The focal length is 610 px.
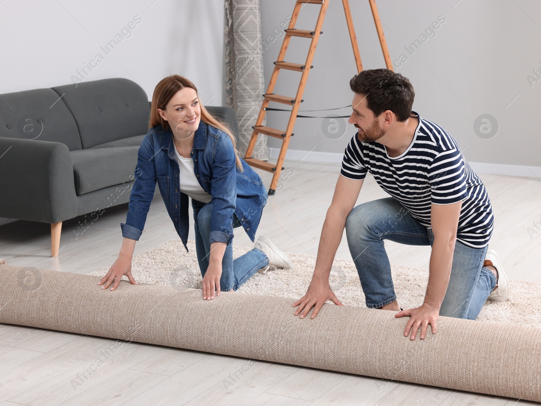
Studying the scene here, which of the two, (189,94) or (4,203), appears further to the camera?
(4,203)

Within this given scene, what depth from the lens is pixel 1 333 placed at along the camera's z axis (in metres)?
2.10

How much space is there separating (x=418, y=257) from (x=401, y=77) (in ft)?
4.36

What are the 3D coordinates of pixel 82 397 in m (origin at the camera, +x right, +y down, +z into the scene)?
(-0.53, 0.54, 1.69)

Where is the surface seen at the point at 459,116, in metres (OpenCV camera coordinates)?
(1.42, -0.65, 4.56)

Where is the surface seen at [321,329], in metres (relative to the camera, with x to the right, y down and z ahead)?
(0.15, 0.37, 1.76)

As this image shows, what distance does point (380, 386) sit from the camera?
171 centimetres

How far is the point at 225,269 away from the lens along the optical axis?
7.38ft

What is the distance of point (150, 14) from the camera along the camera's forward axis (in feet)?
15.0

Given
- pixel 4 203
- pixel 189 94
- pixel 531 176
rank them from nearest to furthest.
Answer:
pixel 189 94
pixel 4 203
pixel 531 176

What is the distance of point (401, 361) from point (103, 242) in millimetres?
1975

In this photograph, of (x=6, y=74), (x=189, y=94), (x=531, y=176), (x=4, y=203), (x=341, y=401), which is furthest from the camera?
(x=531, y=176)

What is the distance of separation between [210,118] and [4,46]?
2.06m

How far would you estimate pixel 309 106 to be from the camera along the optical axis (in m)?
5.18

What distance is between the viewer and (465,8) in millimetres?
4377

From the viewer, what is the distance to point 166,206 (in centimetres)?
223

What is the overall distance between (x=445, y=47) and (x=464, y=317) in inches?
119

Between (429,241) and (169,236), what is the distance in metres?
1.61

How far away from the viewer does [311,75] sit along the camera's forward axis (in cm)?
513

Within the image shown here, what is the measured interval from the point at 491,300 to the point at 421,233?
500mm

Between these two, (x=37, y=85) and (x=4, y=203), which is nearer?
(x=4, y=203)

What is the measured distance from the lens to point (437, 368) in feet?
5.39

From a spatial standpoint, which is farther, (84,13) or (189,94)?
(84,13)
